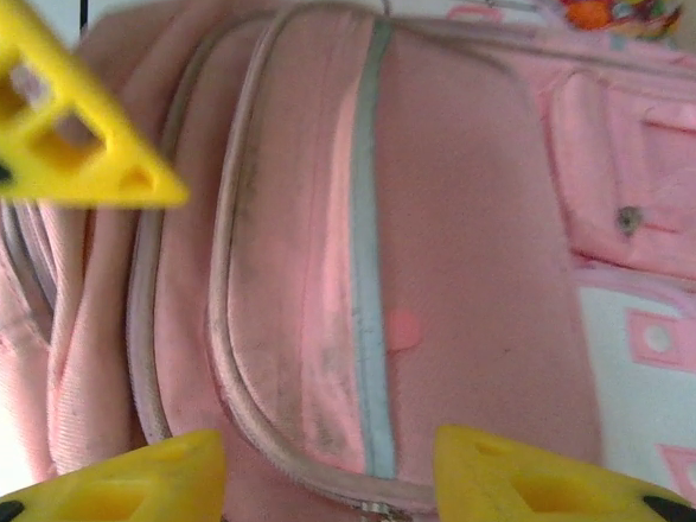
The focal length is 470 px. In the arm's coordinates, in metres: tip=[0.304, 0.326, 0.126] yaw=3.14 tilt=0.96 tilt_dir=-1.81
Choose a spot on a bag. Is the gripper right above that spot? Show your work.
Bag: pixel (362, 285)
Spot straight below the gripper: (280, 467)
Error right in the image ≈ 0.024 m
Error up in the image ≈ 0.055 m
Image right, in the arm's axes = (cos(yaw), sin(yaw)) = (cos(3.14), sin(3.14)) = (-1.000, 0.002)
Image up, in the arm's axes = (-sin(yaw), cos(yaw)) = (-0.002, -1.000)
Move = error right × image right + error up × image up = 0.024 × (-1.000, 0.002) + 0.055 × (-0.002, -1.000) = (-0.024, -0.055) m
New position = tip + move = (0.304, 0.326) + (-0.024, -0.055) = (0.280, 0.271) m
Length of the move = √((-0.024)² + (-0.055)²) = 0.060 m
Lined up (within 0.02 m)? 0.060 ≥ 0.02, so no
